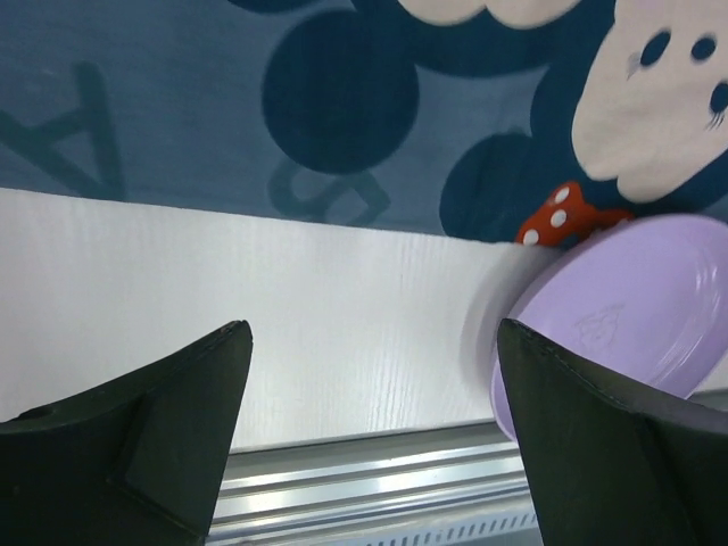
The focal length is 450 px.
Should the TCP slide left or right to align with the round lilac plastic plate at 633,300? right
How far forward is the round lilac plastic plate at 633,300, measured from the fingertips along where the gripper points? 0.111 metres
